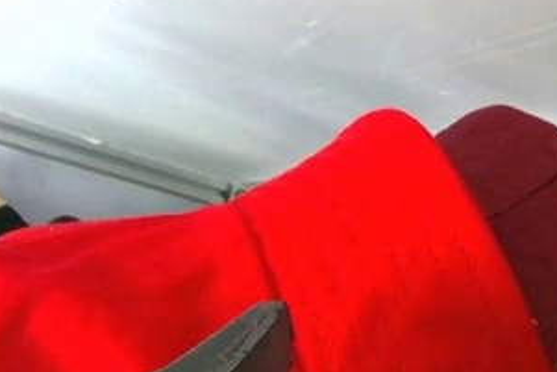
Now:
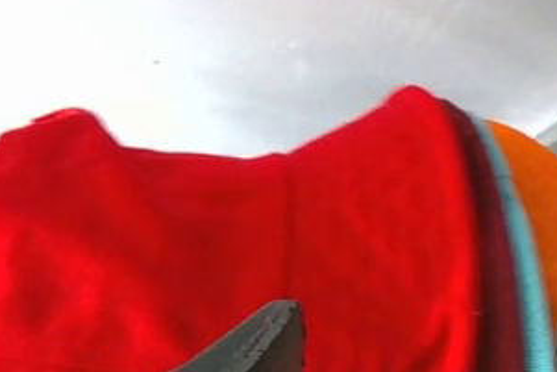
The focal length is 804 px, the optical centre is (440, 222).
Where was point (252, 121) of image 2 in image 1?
[192, 67]
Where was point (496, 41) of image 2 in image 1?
[549, 75]
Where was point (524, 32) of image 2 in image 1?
out of view
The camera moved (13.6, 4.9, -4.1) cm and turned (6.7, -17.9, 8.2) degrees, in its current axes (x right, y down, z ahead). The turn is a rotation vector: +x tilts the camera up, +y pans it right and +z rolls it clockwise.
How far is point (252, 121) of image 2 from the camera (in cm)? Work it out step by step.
Same point in image 1: (192, 67)
Lens distortion: small
Corrected for the turn = (192, 67) rotated by (-6.7, 17.9, -8.2) degrees = (440, 185)
Disparity in x = 440 − 252 = 188 px
Pixels from centre = 440 − 440 = 0 px
Depth = (focal length × move right − pixels from centre × move ahead) / disparity = (804 × 13.6 − 0 × (-4.1)) / 188 = (10934.4 − 0) / 188 = 10934.4 / 188 = 58.2 cm
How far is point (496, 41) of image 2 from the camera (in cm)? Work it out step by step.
Same point in image 1: (549, 75)
Lens distortion: small
Corrected for the turn = (549, 75) rotated by (-6.7, 17.9, -8.2) degrees = (803, 128)
Disparity in x = 803 − 496 = 307 px
Pixels from centre = 803 − 440 = 363 px
Depth = (focal length × move right − pixels from centre × move ahead) / disparity = (804 × 13.6 − 363 × (-4.1)) / 307 = (10934.4 − (-1488.3)) / 307 = 12422.7 / 307 = 40.5 cm
